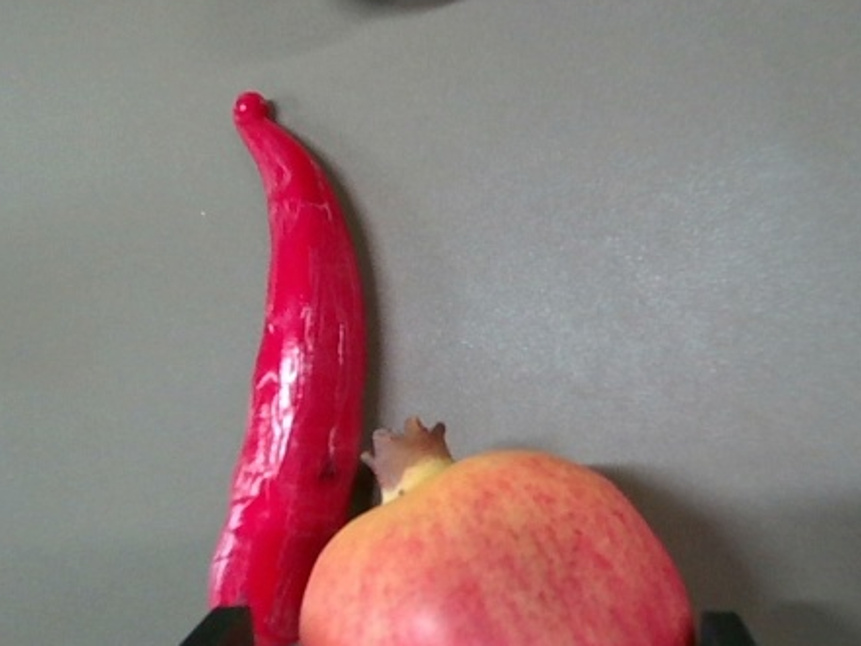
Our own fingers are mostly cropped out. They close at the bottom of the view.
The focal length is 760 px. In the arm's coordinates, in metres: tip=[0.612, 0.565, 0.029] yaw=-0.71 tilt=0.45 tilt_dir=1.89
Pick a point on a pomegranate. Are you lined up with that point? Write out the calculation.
Pomegranate: at (491, 635)
Where the gripper would land: (484, 627)
Error right in the picture ≈ 0.021 m
Error up in the picture ≈ 0.010 m
Picture right, in the arm's axes = (cos(yaw), sin(yaw)) = (cos(-0.71), sin(-0.71)) = (0.758, -0.652)
Picture up, in the arm's axes = (-sin(yaw), cos(yaw)) = (0.652, 0.758)
Move = error right × picture right + error up × picture up = 0.021 × (0.758, -0.652) + 0.010 × (0.652, 0.758) = (0.022, -0.006) m
Goal = tip + move = (0.612, 0.565) + (0.022, -0.006) = (0.634, 0.559) m
Distance to move = √(0.022² + (-0.006)²) = 0.023 m
Lined up (within 0.02 m)? 0.023 ≥ 0.02, so no
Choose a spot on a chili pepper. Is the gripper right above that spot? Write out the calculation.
Chili pepper: at (295, 389)
Where the gripper would land: (484, 627)
Error right in the picture ≈ -0.055 m
Error up in the picture ≈ 0.054 m
Picture right, in the arm's axes = (cos(yaw), sin(yaw)) = (cos(-0.71), sin(-0.71)) = (0.758, -0.652)
Picture up, in the arm's axes = (-sin(yaw), cos(yaw)) = (0.652, 0.758)
Move = error right × picture right + error up × picture up = -0.055 × (0.758, -0.652) + 0.054 × (0.652, 0.758) = (-0.006, 0.077) m
Goal = tip + move = (0.612, 0.565) + (-0.006, 0.077) = (0.606, 0.642) m
Distance to move = √((-0.006)² + 0.077²) = 0.077 m
Lined up (within 0.02 m)? 0.077 ≥ 0.02, so no
